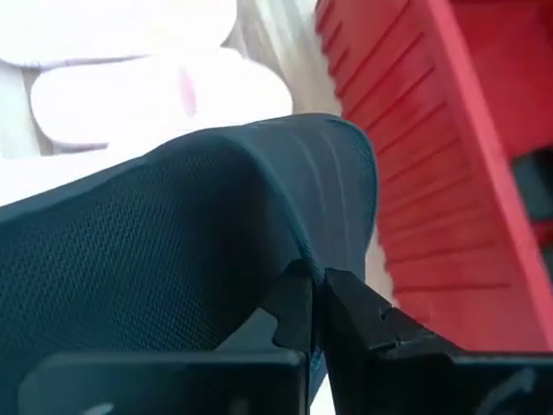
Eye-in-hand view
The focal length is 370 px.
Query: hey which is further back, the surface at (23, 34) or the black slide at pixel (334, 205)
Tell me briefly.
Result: Looks like the surface at (23, 34).
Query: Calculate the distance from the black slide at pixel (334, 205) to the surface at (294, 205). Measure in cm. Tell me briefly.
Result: Straight line: 3.7 centimeters.
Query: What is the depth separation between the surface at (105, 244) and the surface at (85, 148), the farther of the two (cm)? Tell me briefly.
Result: 22.4 centimeters behind.
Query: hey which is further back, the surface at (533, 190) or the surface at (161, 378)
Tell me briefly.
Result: The surface at (533, 190), by depth.
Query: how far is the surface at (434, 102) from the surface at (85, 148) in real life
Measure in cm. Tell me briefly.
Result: Close to 31.2 centimeters.
